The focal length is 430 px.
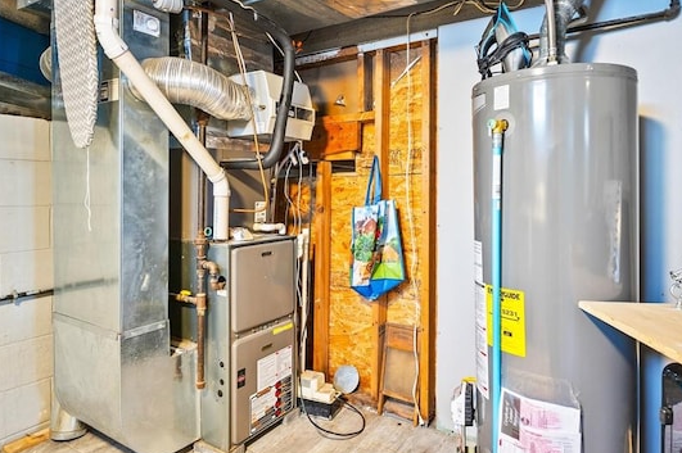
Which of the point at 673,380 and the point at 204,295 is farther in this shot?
the point at 204,295

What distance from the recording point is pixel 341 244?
9.28ft

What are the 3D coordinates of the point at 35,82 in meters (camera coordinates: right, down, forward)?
(-1.63, -0.77, 2.38)

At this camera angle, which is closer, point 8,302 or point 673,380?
point 673,380

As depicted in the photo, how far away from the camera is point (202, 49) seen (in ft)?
7.33

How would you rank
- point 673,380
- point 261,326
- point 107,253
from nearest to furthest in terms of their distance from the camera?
1. point 673,380
2. point 107,253
3. point 261,326

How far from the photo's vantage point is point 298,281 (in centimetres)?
271

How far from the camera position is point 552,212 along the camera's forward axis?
53.8 inches

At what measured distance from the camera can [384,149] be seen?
257 cm

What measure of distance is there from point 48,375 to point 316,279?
1.59m

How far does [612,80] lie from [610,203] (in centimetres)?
39

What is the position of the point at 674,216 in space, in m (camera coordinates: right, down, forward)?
(1.43, -0.04, 1.80)

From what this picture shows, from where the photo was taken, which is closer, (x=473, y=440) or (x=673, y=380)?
(x=673, y=380)

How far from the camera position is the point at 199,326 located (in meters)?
2.15

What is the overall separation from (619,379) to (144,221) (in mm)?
1983

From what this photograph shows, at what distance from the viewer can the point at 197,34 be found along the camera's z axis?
2207mm

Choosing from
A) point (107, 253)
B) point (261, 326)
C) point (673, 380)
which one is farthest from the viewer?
point (261, 326)

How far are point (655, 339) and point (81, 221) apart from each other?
2.28 m

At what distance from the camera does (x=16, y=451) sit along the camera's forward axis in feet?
7.34

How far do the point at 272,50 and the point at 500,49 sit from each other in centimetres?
154

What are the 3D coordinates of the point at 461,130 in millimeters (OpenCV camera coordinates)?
(649, -515, 2301)

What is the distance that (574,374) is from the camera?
137 cm

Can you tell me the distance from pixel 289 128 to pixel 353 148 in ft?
1.44
